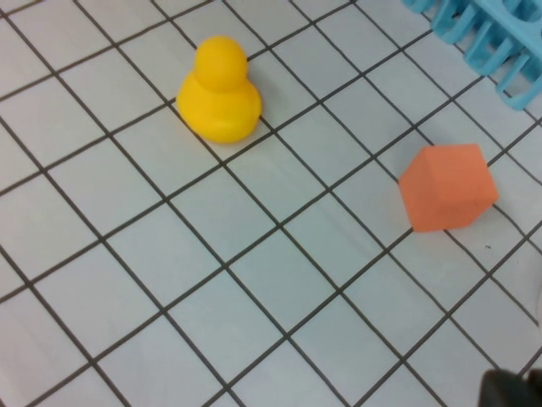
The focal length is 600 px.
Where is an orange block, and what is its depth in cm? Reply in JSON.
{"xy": [447, 185], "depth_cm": 32.9}
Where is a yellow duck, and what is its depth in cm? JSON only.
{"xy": [217, 99], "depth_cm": 33.8}
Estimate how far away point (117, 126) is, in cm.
34.5
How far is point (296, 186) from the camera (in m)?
0.355
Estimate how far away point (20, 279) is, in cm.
29.7
